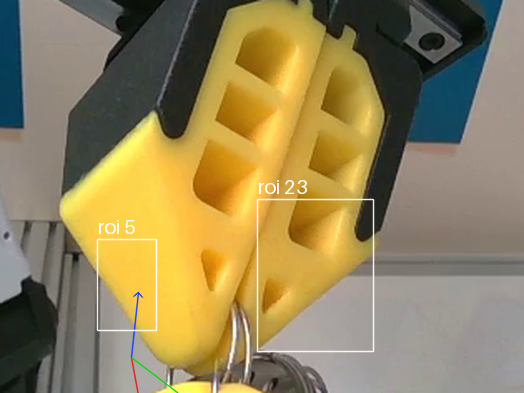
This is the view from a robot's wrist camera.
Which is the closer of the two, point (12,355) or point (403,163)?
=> Point (12,355).
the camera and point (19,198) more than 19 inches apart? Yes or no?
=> Yes.
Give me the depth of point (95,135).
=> Approx. 4.7 inches.
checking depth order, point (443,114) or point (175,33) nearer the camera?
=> Point (175,33).
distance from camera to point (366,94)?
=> Approx. 4.9 inches.
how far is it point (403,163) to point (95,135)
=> Approx. 30.1 inches.
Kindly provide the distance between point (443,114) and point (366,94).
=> Approx. 28.9 inches.
